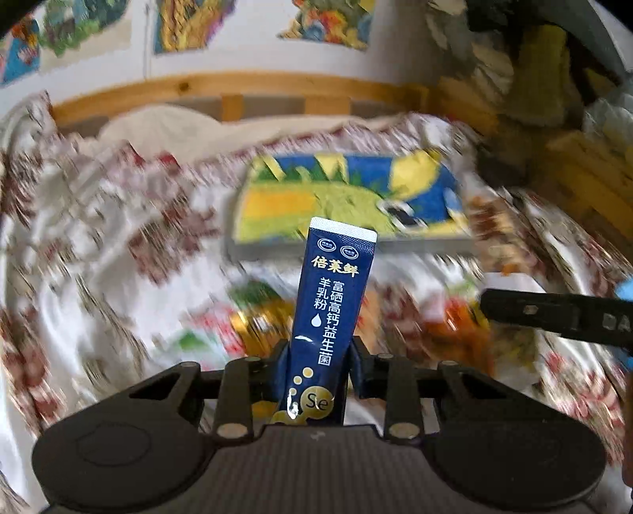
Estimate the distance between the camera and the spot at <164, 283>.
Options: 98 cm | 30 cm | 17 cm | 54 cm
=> 30 cm
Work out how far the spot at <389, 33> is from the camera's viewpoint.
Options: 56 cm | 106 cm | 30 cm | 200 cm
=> 56 cm
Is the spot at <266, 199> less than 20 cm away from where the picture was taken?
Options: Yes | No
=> No
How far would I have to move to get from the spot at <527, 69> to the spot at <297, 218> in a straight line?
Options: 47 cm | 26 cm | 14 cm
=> 47 cm
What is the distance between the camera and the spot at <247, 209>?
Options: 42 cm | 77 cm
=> 42 cm
